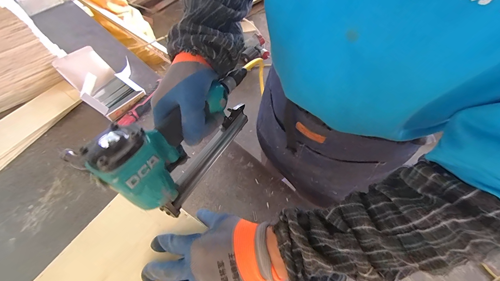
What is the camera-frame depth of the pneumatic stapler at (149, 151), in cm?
30.8
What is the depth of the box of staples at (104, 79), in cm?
63.6
